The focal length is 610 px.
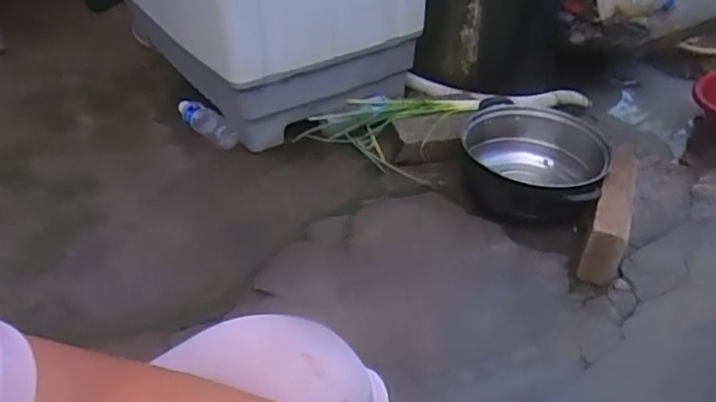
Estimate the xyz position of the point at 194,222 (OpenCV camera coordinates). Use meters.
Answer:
(-0.327, 0.043, 1.221)

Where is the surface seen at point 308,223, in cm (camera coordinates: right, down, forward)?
(-9.9, 4.4, 121.4)

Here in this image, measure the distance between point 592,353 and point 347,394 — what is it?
2.373ft

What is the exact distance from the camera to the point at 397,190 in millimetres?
1322

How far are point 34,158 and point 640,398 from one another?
1.38 metres

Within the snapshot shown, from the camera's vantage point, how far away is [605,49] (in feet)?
5.37

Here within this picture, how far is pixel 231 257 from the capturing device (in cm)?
117.4

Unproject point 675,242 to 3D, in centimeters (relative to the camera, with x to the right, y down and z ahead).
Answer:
(62.2, 8.1, 119.4)

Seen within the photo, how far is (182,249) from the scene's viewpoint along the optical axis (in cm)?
118.0

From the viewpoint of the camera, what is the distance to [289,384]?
13.69 inches

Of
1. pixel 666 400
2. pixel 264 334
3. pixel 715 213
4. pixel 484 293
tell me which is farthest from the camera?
pixel 715 213

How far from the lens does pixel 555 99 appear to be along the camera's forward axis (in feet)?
5.45

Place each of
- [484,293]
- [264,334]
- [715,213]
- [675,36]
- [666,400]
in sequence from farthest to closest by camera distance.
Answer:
[675,36] > [715,213] > [484,293] > [666,400] > [264,334]

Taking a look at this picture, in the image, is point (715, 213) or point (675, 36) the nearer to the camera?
point (715, 213)

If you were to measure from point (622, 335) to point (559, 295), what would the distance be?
0.408 feet

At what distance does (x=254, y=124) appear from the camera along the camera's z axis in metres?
1.35

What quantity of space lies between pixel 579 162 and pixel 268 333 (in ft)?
3.61

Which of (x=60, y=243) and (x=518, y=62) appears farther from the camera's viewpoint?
(x=518, y=62)

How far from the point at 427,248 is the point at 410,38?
0.57 metres

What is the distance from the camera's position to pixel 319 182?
1.31m

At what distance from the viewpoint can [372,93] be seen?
146.6 centimetres

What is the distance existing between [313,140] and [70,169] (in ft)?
1.89

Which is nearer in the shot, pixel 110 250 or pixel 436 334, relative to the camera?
pixel 436 334
